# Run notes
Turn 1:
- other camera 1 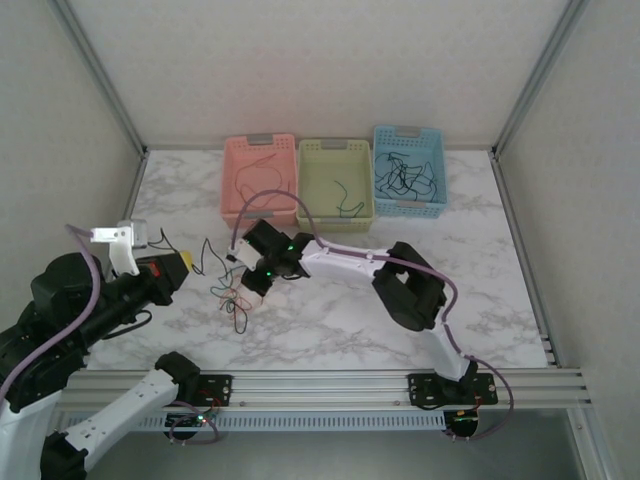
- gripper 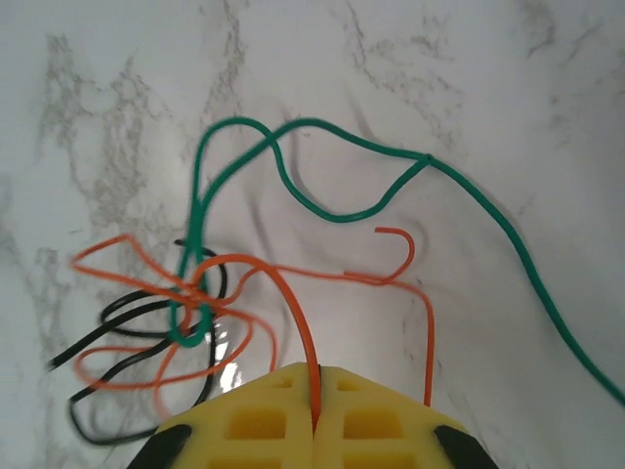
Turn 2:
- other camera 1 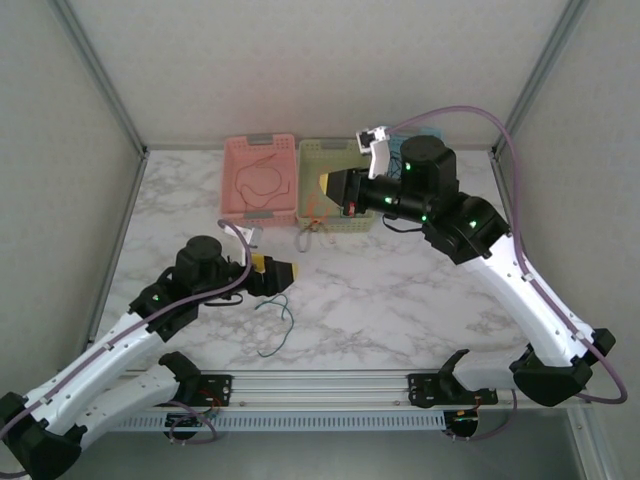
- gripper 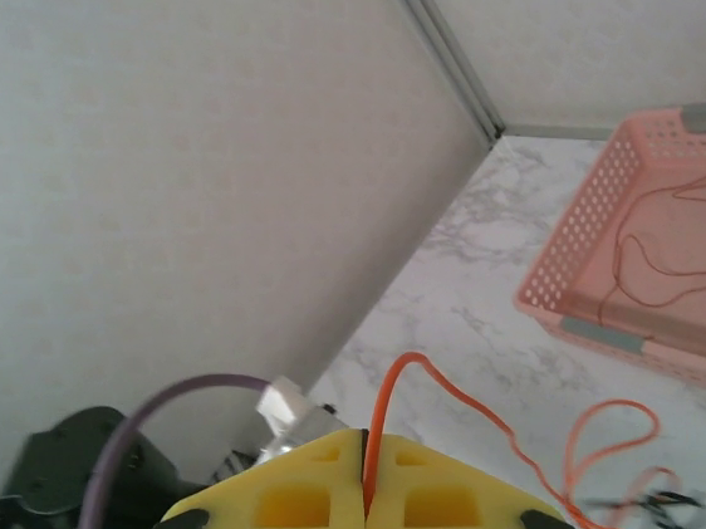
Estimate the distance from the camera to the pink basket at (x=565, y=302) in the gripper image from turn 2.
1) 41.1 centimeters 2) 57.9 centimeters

2

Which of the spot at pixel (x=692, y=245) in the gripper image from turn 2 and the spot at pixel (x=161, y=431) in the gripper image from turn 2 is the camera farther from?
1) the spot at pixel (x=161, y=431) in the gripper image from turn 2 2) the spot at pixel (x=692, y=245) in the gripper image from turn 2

1

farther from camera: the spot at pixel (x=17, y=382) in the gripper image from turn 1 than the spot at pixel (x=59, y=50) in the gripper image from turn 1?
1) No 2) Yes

1

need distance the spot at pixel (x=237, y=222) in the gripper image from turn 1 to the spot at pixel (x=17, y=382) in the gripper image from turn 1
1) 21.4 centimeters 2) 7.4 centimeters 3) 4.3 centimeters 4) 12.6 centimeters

4

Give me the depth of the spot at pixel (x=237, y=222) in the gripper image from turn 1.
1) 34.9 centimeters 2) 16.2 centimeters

2

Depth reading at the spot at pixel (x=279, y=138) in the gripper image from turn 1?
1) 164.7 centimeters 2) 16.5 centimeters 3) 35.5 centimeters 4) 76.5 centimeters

2

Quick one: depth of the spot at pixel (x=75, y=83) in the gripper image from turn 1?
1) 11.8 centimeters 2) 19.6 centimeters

2

